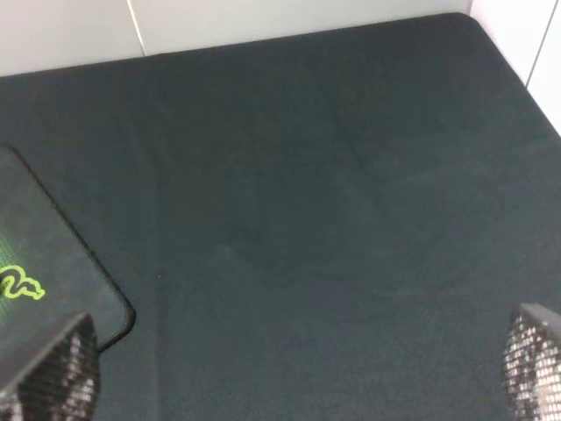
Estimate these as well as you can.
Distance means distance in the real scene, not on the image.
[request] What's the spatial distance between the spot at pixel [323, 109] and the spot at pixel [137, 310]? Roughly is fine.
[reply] 29 centimeters
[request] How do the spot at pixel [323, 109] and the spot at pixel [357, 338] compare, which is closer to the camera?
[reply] the spot at pixel [357, 338]
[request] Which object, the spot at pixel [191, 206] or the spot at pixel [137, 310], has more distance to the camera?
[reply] the spot at pixel [191, 206]
